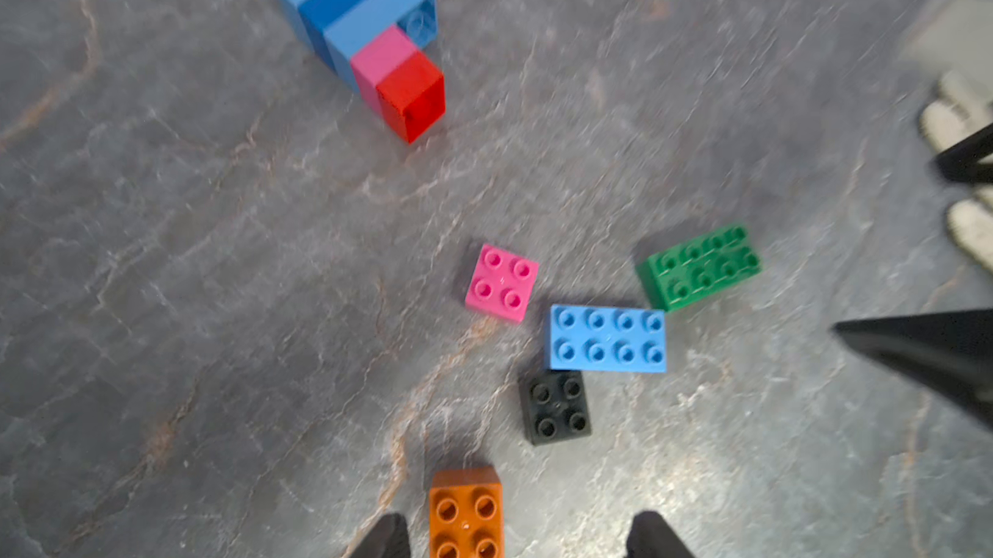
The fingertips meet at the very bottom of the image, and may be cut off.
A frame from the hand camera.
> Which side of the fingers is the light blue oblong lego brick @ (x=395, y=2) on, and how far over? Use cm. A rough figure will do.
left by 6 centimetres
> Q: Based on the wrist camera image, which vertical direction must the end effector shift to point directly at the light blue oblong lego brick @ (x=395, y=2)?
up
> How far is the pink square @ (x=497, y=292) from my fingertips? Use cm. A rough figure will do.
approximately 13 centimetres
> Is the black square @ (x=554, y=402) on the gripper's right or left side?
right
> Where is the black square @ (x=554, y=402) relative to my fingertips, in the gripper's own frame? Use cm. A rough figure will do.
right by 2 centimetres, then down by 5 centimetres, then forward by 11 centimetres
